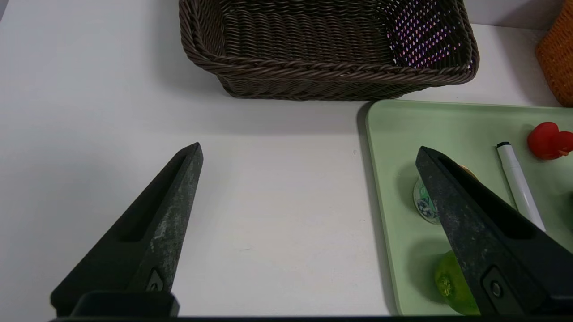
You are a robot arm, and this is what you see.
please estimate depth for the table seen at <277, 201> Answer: 0.309 meters
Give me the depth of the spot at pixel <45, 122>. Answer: 0.300 meters
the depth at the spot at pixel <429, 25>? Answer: 0.350 meters
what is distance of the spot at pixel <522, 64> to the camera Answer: 0.458 meters
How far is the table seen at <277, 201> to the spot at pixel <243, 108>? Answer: 0.120 meters
